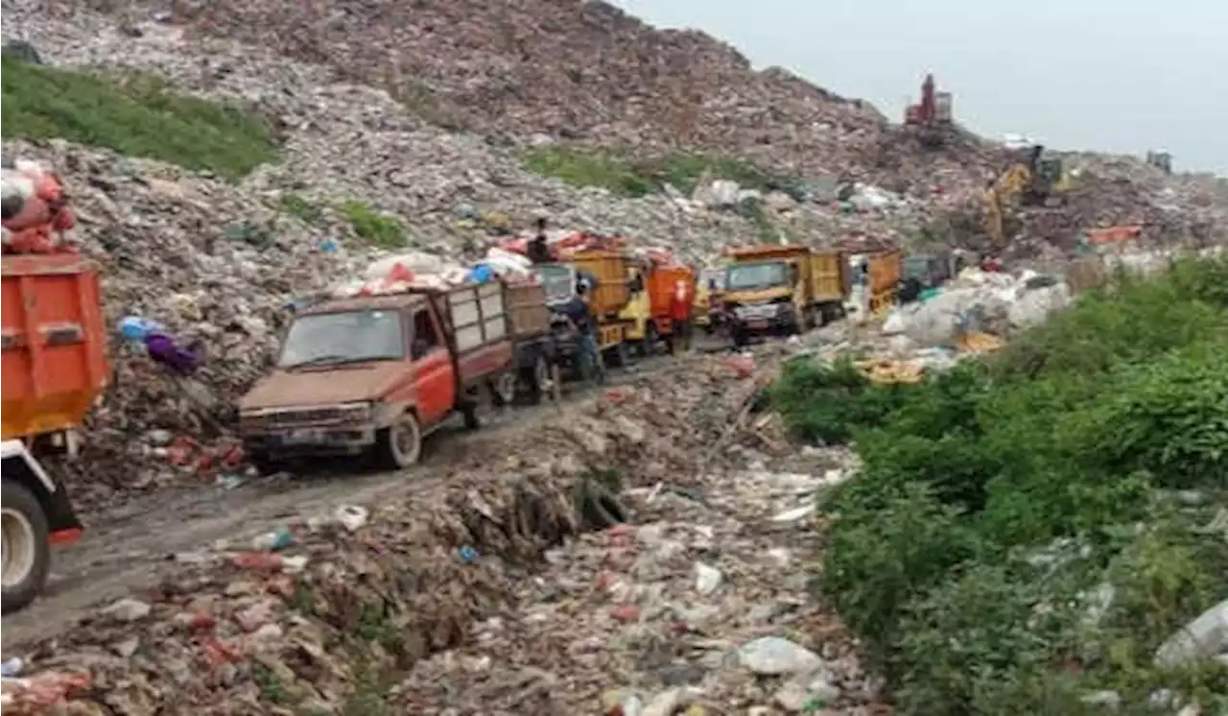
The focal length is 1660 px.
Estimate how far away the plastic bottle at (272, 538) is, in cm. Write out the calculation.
Edges: (253, 548), (293, 533)
True size ≈ 29.5 cm
Size in the image = √((293 - 253)² + (548 - 533)²) = 43 px
Depth = focal length · true size / size in the image = 1660 · 29.5 / 43 = 1138.8 cm
